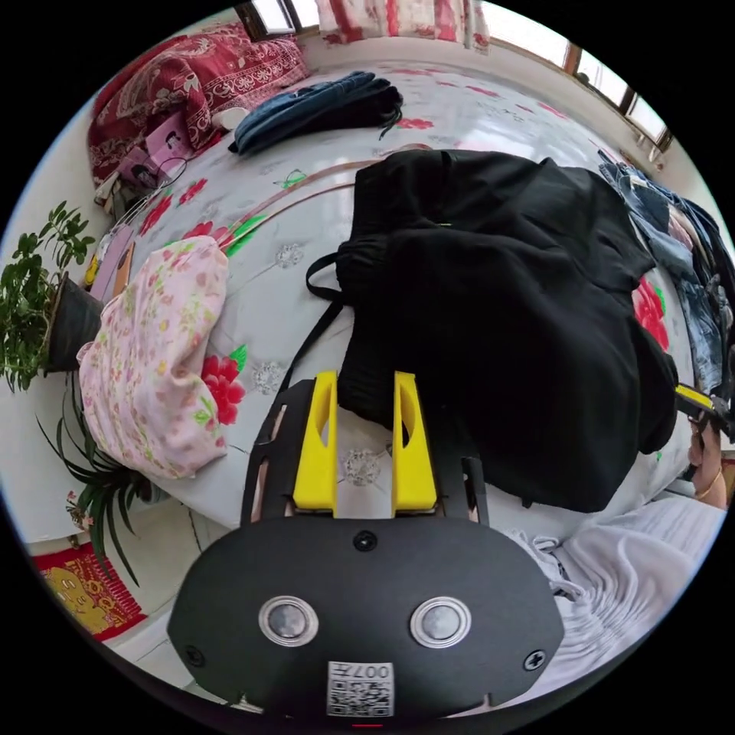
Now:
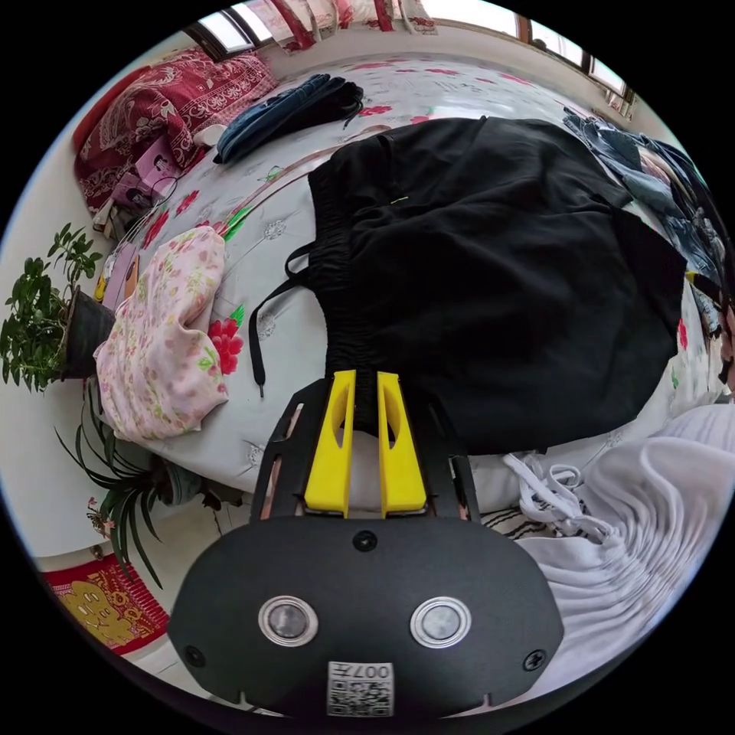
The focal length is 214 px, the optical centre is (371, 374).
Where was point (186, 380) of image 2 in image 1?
[181, 434]
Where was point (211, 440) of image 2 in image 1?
[207, 487]
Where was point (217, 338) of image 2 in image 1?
[212, 377]
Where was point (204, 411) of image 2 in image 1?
[200, 463]
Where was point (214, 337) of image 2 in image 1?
[209, 375]
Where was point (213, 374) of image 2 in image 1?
[210, 429]
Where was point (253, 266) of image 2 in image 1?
[261, 299]
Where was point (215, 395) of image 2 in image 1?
[213, 450]
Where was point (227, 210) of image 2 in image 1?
[234, 214]
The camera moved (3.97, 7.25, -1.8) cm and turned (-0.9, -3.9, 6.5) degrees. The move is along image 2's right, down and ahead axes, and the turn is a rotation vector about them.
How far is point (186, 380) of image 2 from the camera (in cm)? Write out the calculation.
Same point in image 1: (181, 434)
Lens distortion: too large to triangulate
Depth ≈ 19.5 cm
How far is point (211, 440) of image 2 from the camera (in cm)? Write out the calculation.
Same point in image 1: (207, 487)
Lens distortion: too large to triangulate
Depth ≈ 23.4 cm
